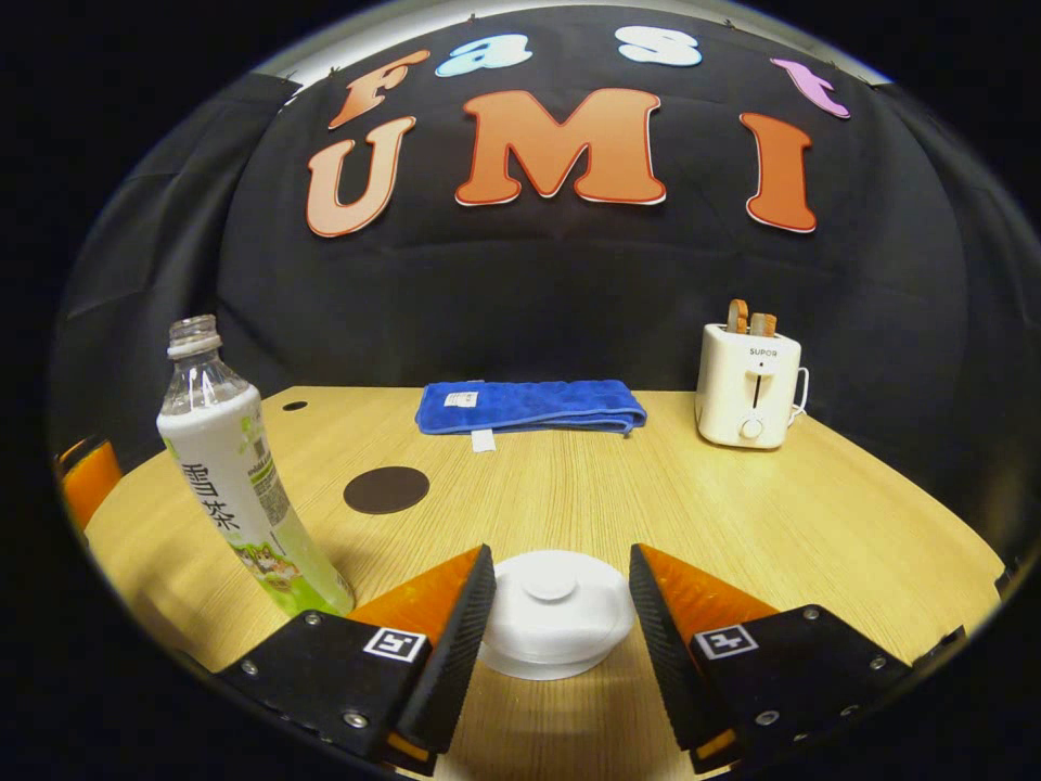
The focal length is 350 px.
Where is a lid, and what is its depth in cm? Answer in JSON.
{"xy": [561, 619], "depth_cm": 11.4}
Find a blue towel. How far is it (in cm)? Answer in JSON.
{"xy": [590, 405], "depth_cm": 53.0}
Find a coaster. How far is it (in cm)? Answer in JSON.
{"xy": [387, 489], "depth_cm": 33.1}
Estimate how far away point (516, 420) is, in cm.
50.1
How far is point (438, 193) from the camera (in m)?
0.508
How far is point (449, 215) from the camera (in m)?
0.528
